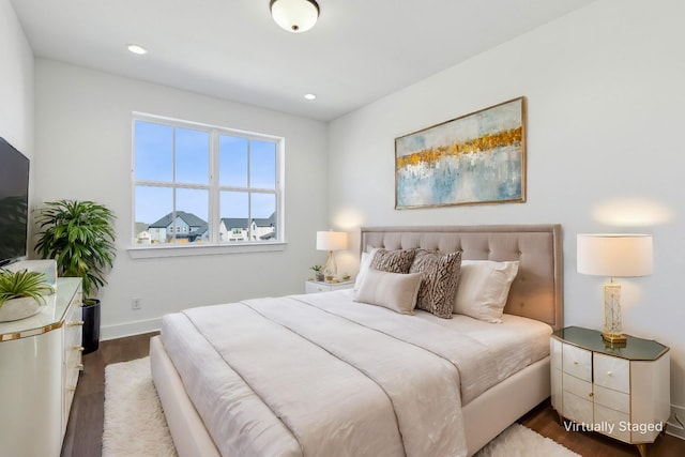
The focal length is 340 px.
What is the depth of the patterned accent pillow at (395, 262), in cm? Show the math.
Opposite edges: (371, 260), (413, 261)
Real size: about 35.5 cm
Size in pixels = sqrt((413 - 371)^2 + (261 - 260)^2) = 42 px
Distance = focal length * real size / size in pixels = 340 * 35.5 / 42 = 287.4 cm
